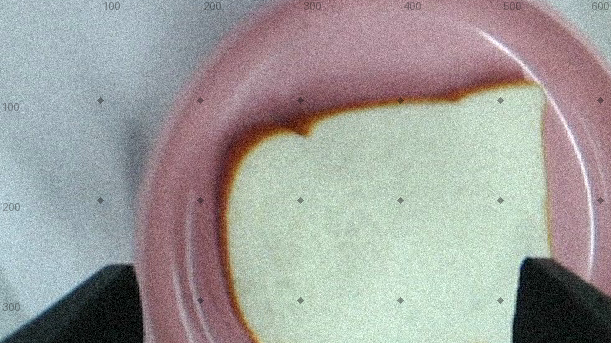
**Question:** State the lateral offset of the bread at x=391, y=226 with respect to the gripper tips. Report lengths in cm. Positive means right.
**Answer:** 2.6

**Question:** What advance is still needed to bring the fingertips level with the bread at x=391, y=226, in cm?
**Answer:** 9.9

